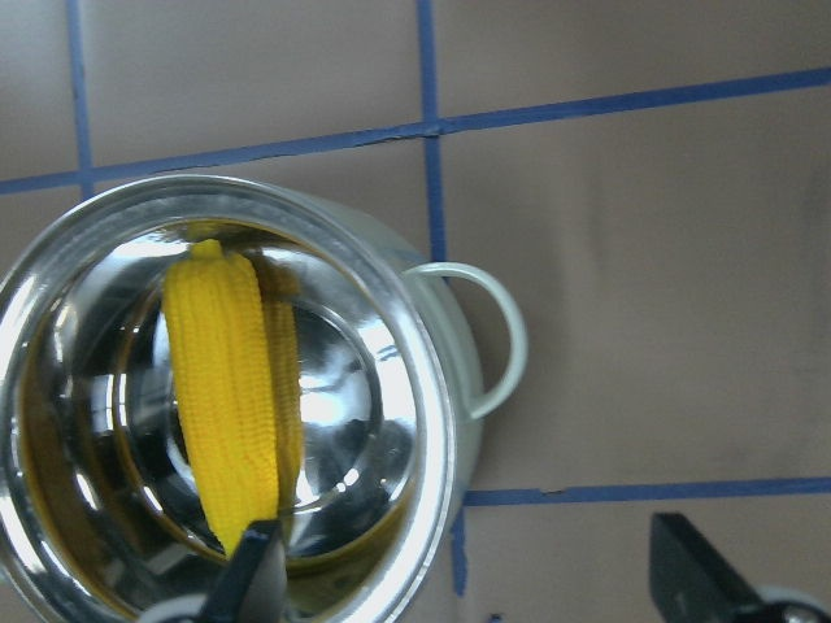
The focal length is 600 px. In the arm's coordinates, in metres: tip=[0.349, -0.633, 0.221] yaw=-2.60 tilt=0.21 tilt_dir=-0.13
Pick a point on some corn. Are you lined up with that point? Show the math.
Corn: pixel (235, 408)
Going straight down, the gripper lands at: (501, 413)
Offset right in the image ≈ -0.134 m
Offset up in the image ≈ 0.014 m
Image right, in the arm's axes = (cos(yaw), sin(yaw)) = (cos(-2.60), sin(-2.60)) = (-0.857, -0.516)
Image up, in the arm's axes = (-sin(yaw), cos(yaw)) = (0.516, -0.857)
Move = offset right * image right + offset up * image up = -0.134 * (-0.857, -0.516) + 0.014 * (0.516, -0.857) = (0.122, 0.057) m
Target = tip + move = (0.349, -0.633) + (0.122, 0.057) = (0.471, -0.576) m
Distance to move = sqrt(0.122^2 + 0.057^2) = 0.135 m
Lined up (within 0.02 m)? 0.135 >= 0.02, so no
